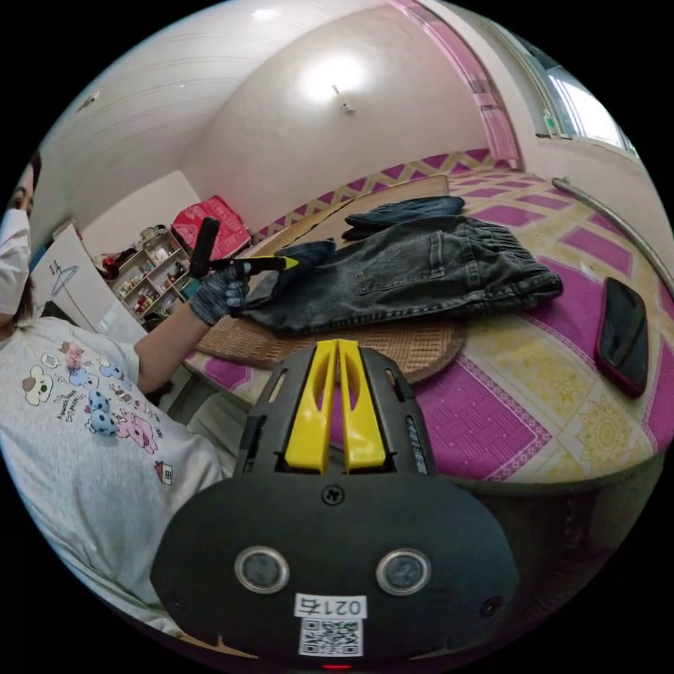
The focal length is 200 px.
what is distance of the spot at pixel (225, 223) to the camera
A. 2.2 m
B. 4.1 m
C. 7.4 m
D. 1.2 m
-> A
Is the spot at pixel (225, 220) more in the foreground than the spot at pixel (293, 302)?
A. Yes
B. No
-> B
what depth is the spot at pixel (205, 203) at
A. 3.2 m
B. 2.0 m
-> B
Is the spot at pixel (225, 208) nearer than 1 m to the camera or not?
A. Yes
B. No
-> B
